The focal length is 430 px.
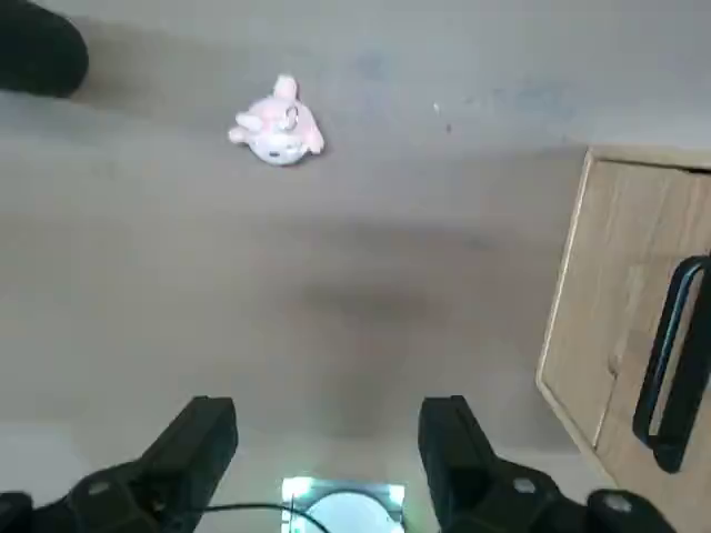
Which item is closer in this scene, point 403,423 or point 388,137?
point 388,137

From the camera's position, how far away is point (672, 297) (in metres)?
0.326

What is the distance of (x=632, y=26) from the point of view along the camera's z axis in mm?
493

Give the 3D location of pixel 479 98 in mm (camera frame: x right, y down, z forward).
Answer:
(145, -209, 517)

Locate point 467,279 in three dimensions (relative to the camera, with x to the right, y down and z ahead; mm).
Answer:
(147, 11, 584)

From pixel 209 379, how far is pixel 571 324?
0.507 meters

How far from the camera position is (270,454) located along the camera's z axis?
26.47 inches

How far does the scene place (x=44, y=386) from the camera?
25.21 inches

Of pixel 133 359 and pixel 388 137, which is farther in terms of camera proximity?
pixel 133 359

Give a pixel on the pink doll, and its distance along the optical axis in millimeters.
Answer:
[279, 132], 458 millimeters

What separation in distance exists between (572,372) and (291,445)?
1.380 ft

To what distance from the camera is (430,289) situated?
589mm

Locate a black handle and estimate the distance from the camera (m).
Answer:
(667, 355), 0.334 m

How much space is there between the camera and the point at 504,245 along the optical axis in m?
0.570

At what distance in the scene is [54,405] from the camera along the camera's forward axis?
0.650 meters

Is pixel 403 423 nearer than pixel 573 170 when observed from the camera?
No

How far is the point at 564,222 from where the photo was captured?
1.839 feet

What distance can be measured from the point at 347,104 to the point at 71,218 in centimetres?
39.1

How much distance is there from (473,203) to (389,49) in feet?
0.700

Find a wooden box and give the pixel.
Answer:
(622,301)
